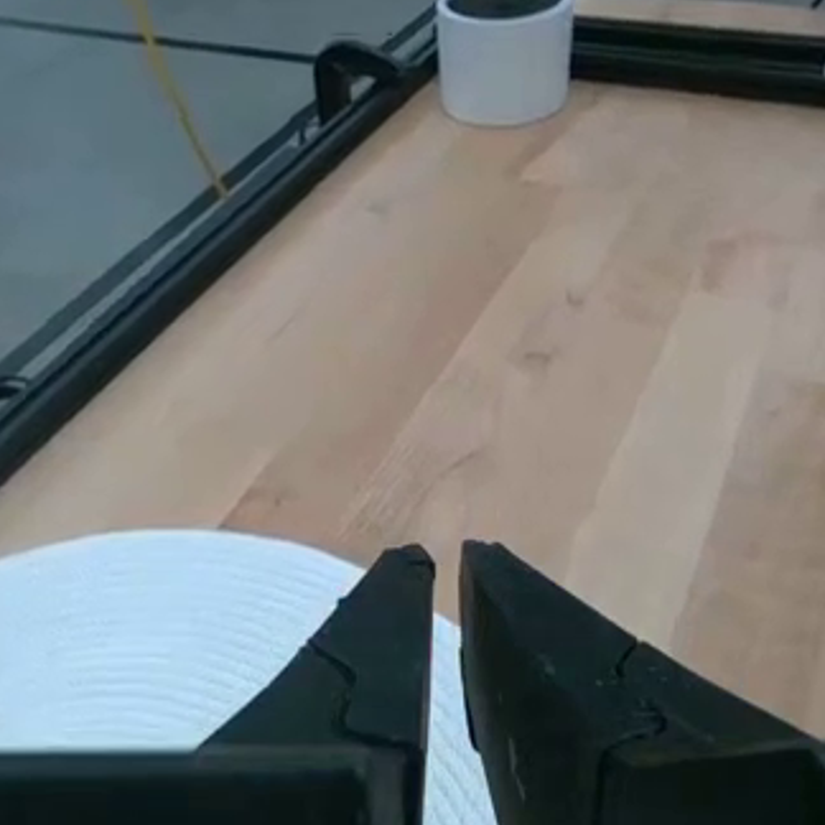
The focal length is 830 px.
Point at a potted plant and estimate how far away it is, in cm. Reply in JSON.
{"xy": [507, 8], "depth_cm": 56.7}
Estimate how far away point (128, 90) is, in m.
2.936
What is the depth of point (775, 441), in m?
0.360
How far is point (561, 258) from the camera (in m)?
0.474
